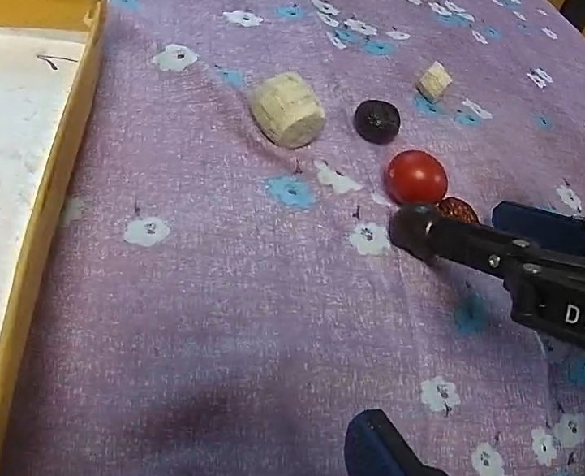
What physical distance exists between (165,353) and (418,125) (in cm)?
21.7

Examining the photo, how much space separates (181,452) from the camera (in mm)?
152

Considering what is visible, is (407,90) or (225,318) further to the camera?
(407,90)

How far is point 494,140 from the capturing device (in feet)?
1.090

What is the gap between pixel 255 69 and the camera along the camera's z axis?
29.0 cm

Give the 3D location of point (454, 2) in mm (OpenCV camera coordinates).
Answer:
(195, -257, 495)

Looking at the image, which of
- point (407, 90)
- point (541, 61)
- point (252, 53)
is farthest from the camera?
point (541, 61)

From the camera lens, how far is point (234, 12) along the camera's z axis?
330mm

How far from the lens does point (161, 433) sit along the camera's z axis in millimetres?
153

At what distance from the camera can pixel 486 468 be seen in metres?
0.187

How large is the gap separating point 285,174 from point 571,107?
0.371 meters

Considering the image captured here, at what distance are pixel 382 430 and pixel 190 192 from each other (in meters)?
0.147

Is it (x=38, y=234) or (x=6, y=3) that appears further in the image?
(x=6, y=3)

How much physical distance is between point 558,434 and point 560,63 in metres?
0.468

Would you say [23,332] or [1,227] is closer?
[23,332]

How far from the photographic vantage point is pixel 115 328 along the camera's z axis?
6.69 inches

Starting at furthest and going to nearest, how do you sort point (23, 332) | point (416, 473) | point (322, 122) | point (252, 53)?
point (252, 53), point (322, 122), point (23, 332), point (416, 473)

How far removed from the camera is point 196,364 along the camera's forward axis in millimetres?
172

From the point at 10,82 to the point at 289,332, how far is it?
0.624 feet

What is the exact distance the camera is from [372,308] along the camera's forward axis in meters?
0.213

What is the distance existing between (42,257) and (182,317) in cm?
5.7

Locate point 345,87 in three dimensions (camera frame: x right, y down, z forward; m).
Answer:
(0.036, -0.094, 0.306)

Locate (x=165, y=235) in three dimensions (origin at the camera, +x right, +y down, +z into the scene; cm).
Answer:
(-5.2, -0.1, 20.0)
